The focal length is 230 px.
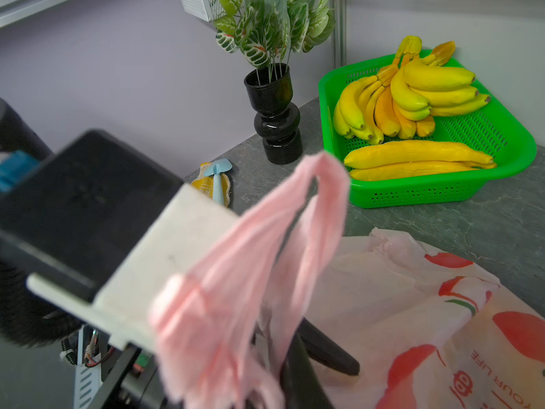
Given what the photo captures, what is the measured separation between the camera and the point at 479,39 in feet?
1.399

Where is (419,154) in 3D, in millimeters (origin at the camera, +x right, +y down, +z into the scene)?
(239, -76, 381)

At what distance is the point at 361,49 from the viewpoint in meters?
0.642

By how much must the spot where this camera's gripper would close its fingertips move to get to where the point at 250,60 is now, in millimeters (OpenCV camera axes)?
(-33, -269, 274)

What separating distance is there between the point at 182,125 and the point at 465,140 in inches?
23.02

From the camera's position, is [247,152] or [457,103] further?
[247,152]

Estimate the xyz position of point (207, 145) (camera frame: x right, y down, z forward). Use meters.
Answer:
(-0.177, -0.152, 0.614)

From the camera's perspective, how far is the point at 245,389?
2.39 inches

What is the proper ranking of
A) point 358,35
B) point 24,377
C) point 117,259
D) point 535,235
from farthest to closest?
point 358,35 → point 24,377 → point 535,235 → point 117,259

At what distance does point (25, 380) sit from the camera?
37.0 centimetres

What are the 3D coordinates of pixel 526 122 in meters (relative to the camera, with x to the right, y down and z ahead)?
(0.457, -0.138, 0.427)

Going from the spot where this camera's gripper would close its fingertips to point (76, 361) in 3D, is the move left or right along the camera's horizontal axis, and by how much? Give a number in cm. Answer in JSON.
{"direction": "left", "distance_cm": 31.9}

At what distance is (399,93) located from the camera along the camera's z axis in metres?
0.439

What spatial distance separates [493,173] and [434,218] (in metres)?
0.100

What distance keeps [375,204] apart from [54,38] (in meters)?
0.614

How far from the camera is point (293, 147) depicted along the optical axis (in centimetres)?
51.3

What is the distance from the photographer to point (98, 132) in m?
0.064

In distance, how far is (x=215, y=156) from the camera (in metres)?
0.642

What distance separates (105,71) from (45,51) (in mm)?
87

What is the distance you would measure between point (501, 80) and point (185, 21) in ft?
2.006

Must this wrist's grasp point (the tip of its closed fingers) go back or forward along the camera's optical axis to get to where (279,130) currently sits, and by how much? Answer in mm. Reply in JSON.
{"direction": "forward", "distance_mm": 375}

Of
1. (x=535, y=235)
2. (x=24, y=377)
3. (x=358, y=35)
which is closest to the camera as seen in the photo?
(x=535, y=235)

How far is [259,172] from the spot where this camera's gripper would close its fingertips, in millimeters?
459

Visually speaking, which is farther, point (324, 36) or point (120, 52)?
point (120, 52)

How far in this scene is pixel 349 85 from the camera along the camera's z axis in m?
0.500

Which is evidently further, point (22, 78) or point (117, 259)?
point (22, 78)

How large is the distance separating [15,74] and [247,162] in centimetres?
44.6
